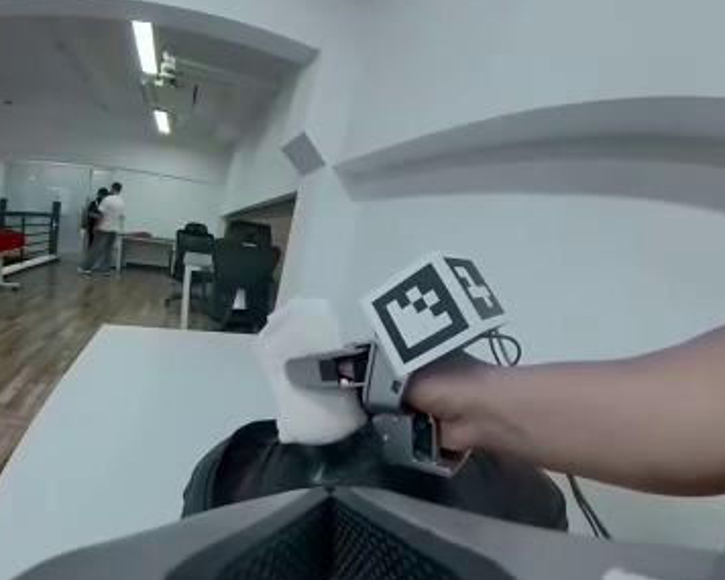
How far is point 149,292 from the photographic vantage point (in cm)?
386.8

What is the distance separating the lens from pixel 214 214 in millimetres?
5287

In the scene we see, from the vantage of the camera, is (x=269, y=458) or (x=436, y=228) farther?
(x=436, y=228)

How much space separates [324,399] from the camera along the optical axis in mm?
279

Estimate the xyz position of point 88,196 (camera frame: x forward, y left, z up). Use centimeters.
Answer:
(421.2, 470.0, 187.0)

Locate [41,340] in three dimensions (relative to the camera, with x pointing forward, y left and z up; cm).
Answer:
(170.9, 258.6, -29.9)

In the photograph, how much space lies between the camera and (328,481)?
27.4 centimetres

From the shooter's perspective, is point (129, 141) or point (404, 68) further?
point (129, 141)

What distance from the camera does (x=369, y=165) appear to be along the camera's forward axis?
1.450m

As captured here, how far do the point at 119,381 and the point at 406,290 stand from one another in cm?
52.2

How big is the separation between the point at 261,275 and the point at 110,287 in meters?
3.186

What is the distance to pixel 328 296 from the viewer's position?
1.671 metres

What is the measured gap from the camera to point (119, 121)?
163.67 inches

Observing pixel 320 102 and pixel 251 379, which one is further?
pixel 320 102

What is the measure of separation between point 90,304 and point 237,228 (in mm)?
2388

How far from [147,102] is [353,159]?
14.363 ft

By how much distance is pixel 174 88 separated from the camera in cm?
325.3

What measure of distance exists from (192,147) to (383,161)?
5.106m

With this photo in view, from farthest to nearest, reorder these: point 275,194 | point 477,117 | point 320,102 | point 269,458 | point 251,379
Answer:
point 275,194
point 320,102
point 477,117
point 251,379
point 269,458

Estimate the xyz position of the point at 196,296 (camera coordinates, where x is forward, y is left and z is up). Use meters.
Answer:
(3.367, 1.968, -0.026)

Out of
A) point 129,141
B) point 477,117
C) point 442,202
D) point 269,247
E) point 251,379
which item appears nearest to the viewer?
point 251,379

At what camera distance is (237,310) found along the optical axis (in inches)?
87.46

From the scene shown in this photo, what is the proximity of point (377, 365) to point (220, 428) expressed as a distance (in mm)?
313
